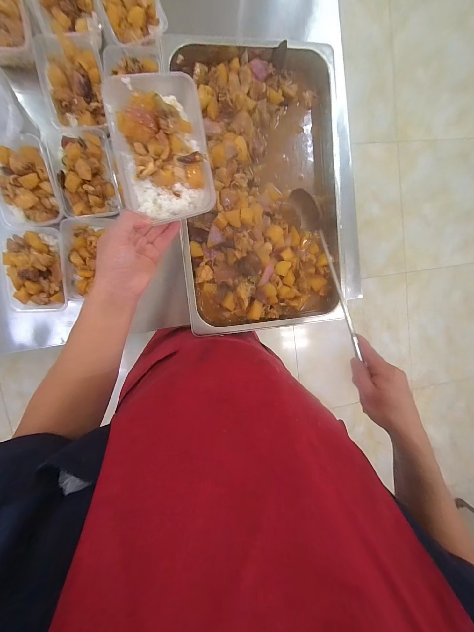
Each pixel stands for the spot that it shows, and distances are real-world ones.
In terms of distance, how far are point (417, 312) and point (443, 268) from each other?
0.314m

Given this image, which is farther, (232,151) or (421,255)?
(421,255)

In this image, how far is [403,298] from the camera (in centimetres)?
153.6

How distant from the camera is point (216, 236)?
46.7cm

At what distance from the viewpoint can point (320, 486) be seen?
0.211m

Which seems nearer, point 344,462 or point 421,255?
point 344,462

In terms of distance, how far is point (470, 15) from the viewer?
58.38 inches

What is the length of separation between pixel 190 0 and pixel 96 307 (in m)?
0.781

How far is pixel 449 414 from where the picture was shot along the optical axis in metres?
1.609

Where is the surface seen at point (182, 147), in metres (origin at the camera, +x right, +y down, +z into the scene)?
(-0.071, -0.221, 0.318)

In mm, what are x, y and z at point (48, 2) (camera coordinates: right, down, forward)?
(-347, -579, 449)

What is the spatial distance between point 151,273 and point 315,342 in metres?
1.277

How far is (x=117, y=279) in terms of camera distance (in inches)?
12.23

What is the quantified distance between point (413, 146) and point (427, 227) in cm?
50.9

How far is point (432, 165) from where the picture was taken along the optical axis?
154.2cm

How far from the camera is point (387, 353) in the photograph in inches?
61.11

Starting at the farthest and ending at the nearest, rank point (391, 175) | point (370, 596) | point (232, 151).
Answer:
point (391, 175) > point (232, 151) > point (370, 596)

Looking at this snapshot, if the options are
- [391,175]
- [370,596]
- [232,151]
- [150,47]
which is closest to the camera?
[370,596]

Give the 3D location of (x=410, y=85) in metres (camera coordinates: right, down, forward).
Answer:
(1.062, -1.413, 1.488)

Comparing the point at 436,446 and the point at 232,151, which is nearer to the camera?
the point at 232,151

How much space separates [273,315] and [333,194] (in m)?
0.272

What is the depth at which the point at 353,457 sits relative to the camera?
0.869 feet

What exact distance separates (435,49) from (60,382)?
2.560 metres
